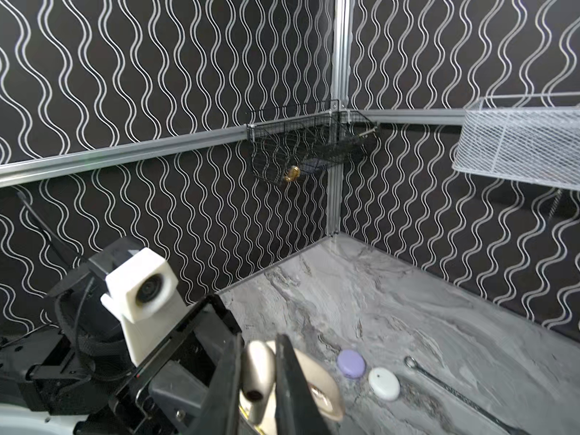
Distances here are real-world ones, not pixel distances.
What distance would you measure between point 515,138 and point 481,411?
423mm

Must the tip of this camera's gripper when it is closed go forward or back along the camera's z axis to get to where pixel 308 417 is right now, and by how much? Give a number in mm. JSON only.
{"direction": "back", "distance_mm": 33}

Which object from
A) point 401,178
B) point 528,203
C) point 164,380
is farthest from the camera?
point 401,178

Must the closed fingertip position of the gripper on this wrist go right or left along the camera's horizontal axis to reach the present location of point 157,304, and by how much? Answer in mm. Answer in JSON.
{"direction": "left", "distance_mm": 72}

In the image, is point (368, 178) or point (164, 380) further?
point (368, 178)

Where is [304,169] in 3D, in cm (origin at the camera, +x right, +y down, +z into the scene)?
(3.4, -12.5, 68.5)

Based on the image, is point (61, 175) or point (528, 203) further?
point (528, 203)

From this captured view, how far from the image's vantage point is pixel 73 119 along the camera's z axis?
1.252 feet

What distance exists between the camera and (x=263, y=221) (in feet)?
2.508

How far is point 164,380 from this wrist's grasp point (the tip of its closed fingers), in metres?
0.101

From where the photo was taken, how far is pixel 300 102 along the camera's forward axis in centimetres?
72.5

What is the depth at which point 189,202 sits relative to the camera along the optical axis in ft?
1.901

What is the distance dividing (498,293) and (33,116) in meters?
1.028

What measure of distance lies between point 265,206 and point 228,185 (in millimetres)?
150

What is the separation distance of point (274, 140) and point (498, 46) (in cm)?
49.9

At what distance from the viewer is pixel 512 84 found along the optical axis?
545 millimetres

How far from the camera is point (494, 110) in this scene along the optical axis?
472 mm

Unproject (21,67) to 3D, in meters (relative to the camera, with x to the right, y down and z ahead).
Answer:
(-0.419, -0.220, 0.320)

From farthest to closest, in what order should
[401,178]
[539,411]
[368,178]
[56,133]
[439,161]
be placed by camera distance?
[368,178]
[401,178]
[439,161]
[539,411]
[56,133]

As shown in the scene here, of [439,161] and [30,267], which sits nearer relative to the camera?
[30,267]

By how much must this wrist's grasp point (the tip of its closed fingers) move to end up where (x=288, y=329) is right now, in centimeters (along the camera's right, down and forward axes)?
(0.7, 19.0, 47.0)

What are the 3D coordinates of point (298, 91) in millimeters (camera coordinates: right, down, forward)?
(21, -343, 708)

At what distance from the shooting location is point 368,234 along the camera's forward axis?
0.902 metres

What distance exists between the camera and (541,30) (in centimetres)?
50.2

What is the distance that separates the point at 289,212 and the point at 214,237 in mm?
279

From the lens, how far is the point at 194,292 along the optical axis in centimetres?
67.0

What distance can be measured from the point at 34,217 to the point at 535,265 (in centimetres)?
101.5
